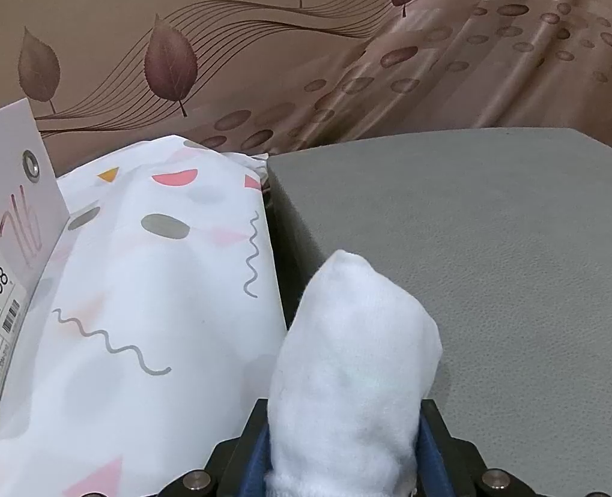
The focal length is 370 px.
distance camera the grey mat at 557,280
(Unit: meters) Use a full sentence. If something is missing from the image, reply "not visible".
As far as I can tell, the grey mat at 557,280 is 0.18 meters from the camera.
What distance separates the leaf-patterned curtain at 346,27 from the camera (meters)? Use a full sentence. If something is missing from the image, reply "not visible".
Measured from the camera, the leaf-patterned curtain at 346,27 is 0.38 meters away.
Give a pixel on the rolled white sock-like garment, and its distance along the optical axis in meters. If something is missing from the image, reply "not visible".
349,382, 0.09 meters
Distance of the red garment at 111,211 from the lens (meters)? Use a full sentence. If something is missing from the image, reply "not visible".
not visible
Say the depth of the point at 63,401. (Unit: meters) Use a full sentence.
The distance between the lens and the point at 63,401 is 0.11 meters.
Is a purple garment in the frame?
no
